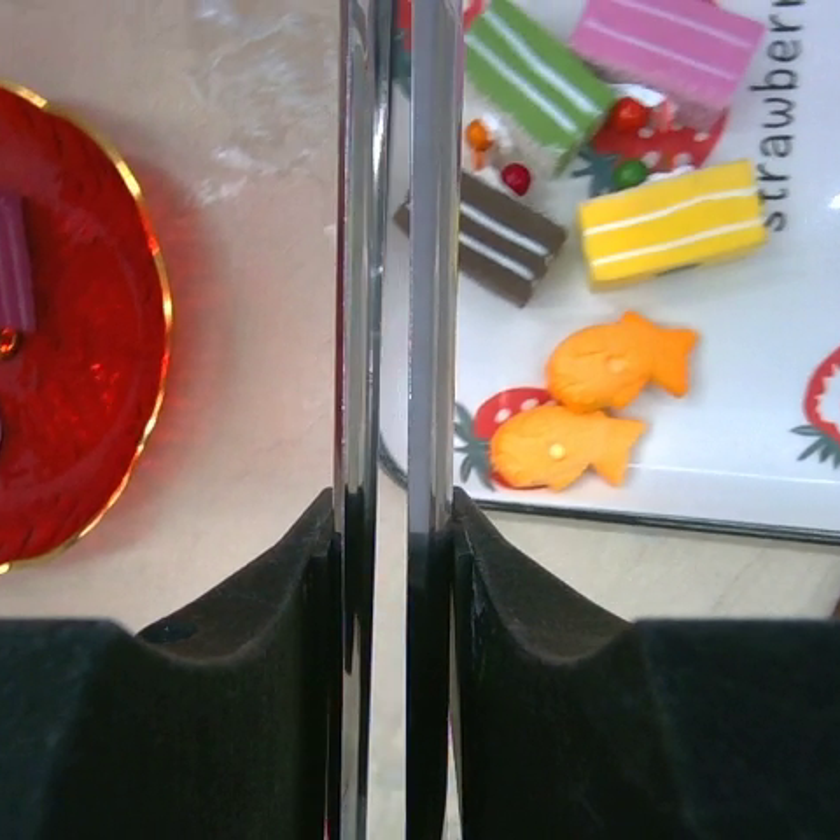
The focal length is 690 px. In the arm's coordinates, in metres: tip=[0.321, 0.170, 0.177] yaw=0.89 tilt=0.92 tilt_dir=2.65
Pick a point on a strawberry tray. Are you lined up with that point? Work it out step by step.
Strawberry tray: pixel (804, 433)
Spot straight below the gripper: (479, 467)
Gap right in the image ≈ 0.130 m
Gap up in the image ≈ 0.014 m
Image right, in the arm's axes = (cos(yaw), sin(yaw)) = (cos(0.89), sin(0.89)) = (0.629, 0.777)
Image up, in the arm's axes = (-sin(yaw), cos(yaw)) = (-0.777, 0.629)
Move = gap right * image right + gap up * image up = 0.130 * (0.629, 0.777) + 0.014 * (-0.777, 0.629) = (0.071, 0.110) m
Target = tip + move = (0.321, 0.170) + (0.071, 0.110) = (0.392, 0.280) m
Length of the move = sqrt(0.071^2 + 0.110^2) = 0.131 m
Lined up (within 0.02 m)? 0.131 >= 0.02, so no
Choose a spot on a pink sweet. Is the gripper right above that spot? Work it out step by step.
Pink sweet: pixel (685, 48)
Spot straight below the gripper: (479, 467)
Gap right in the image ≈ 0.081 m
Gap up in the image ≈ 0.159 m
Image right, in the arm's axes = (cos(yaw), sin(yaw)) = (cos(0.89), sin(0.89)) = (0.629, 0.777)
Image up, in the arm's axes = (-sin(yaw), cos(yaw)) = (-0.777, 0.629)
Move = gap right * image right + gap up * image up = 0.081 * (0.629, 0.777) + 0.159 * (-0.777, 0.629) = (-0.073, 0.163) m
Target = tip + move = (0.321, 0.170) + (-0.073, 0.163) = (0.248, 0.333) m
Length of the move = sqrt((-0.073)^2 + 0.163^2) = 0.179 m
Lined up (within 0.02 m)? 0.179 >= 0.02, so no
